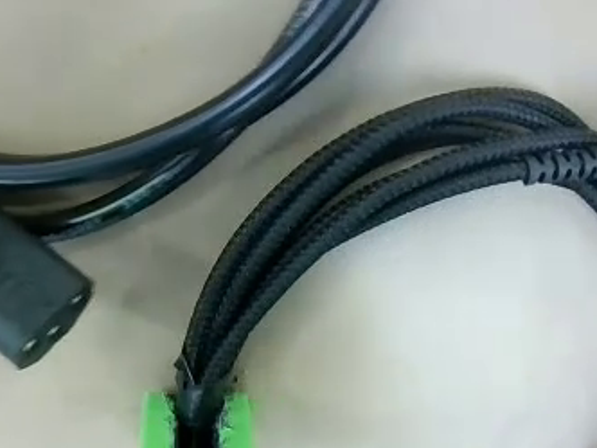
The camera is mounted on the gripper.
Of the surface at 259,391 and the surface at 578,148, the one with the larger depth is the surface at 259,391.
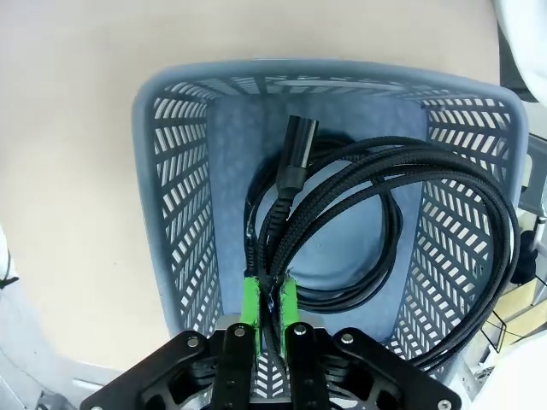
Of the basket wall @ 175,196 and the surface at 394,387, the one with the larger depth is the basket wall @ 175,196.
